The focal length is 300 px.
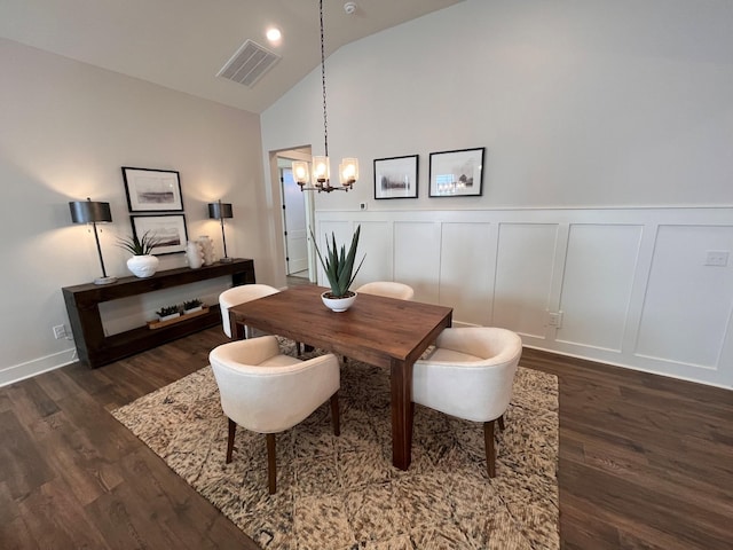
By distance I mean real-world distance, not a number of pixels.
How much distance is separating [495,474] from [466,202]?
2.33 meters

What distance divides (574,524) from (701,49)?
3.04 meters

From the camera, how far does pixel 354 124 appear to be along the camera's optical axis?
3584 mm

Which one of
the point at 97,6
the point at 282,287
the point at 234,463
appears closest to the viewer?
the point at 234,463

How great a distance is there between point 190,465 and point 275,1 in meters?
3.71

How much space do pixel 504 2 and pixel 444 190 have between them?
1606 mm

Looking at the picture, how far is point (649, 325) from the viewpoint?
246 cm

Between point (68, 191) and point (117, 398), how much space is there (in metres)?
1.94

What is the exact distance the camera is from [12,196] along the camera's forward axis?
2.47m

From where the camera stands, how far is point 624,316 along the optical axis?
2529 mm

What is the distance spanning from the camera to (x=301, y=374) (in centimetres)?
143

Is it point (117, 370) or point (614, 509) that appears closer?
point (614, 509)

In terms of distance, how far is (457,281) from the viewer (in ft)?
10.6

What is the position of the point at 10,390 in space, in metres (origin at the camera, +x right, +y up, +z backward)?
(-2.90, -0.94, -2.45)

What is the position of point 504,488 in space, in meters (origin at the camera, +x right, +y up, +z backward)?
(0.69, -1.07, -1.51)

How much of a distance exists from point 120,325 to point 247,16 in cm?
334

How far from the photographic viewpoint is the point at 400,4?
281cm

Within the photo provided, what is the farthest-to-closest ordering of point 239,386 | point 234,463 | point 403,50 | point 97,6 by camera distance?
point 403,50
point 97,6
point 234,463
point 239,386

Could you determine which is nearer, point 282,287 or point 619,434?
point 619,434

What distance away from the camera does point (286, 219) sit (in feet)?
19.3

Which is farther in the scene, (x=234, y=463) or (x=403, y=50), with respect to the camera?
(x=403, y=50)

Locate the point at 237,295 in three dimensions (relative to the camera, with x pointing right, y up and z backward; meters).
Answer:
(-1.07, -0.17, -2.49)

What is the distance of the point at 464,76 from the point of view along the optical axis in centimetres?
285
